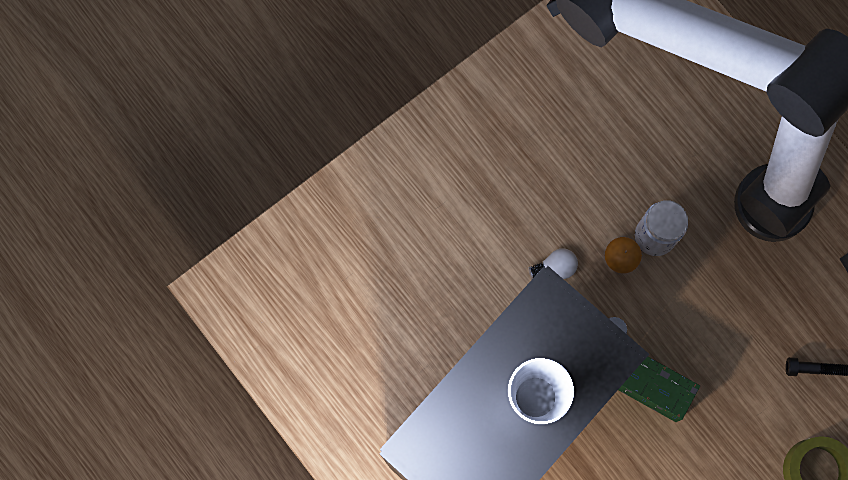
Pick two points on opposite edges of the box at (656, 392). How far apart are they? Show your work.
Physical size: about 6.9 cm
Endpoints: (649, 406), (669, 369)
Size in pixels = sqrt((669 - 649)^2 + (406 - 369)^2) = 42 px
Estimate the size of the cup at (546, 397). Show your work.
Physical size: about 8.3 cm
Endpoints: (517, 368), (563, 414)
Size in pixels = sqrt((563 - 517)^2 + (414 - 368)^2) = 65 px
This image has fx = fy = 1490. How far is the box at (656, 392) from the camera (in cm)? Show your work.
Distance from the camera = focal length * physical size / size in pixels = 1490 * 6.9 / 42 = 244.8 cm
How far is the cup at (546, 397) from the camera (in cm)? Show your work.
Distance from the camera = focal length * physical size / size in pixels = 1490 * 8.3 / 65 = 190.3 cm
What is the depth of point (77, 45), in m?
3.42
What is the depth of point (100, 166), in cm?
336.6
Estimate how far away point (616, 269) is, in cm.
247.8
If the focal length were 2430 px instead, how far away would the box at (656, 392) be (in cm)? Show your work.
Distance from the camera = focal length * physical size / size in pixels = 2430 * 6.9 / 42 = 399.2 cm
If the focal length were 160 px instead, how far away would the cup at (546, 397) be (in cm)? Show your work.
Distance from the camera = focal length * physical size / size in pixels = 160 * 8.3 / 65 = 20.4 cm
